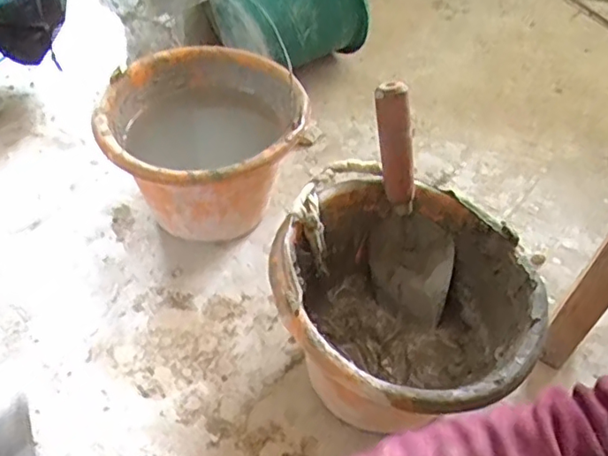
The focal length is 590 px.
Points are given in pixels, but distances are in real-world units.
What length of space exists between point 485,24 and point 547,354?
692mm

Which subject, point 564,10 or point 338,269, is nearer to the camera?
point 338,269

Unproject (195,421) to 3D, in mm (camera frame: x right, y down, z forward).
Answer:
(-112, 199, 608)

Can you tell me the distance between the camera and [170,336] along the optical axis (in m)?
0.67

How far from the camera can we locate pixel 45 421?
596mm

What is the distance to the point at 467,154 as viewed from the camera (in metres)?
0.91

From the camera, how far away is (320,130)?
2.999ft

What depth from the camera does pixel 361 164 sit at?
1.972 ft

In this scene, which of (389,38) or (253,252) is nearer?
(253,252)

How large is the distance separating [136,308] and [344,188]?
0.937 feet

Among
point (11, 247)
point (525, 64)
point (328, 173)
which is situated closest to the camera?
point (328, 173)

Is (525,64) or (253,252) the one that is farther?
(525,64)

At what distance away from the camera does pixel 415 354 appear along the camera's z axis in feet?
2.08

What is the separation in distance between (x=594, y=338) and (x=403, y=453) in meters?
0.52

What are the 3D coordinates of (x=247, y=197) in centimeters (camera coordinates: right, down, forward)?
(-6.7, -3.6, 69.9)

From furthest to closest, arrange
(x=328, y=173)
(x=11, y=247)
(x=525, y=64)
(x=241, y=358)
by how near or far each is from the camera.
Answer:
(x=525, y=64)
(x=11, y=247)
(x=241, y=358)
(x=328, y=173)

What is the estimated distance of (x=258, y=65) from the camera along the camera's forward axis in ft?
2.41

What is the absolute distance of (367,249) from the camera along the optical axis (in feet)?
2.12

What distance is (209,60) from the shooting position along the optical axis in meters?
0.76

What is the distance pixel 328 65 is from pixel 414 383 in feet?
1.84

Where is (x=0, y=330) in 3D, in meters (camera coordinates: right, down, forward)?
(-0.344, 0.116, 0.666)

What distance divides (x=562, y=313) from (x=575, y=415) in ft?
1.23

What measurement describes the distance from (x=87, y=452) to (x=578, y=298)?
522mm
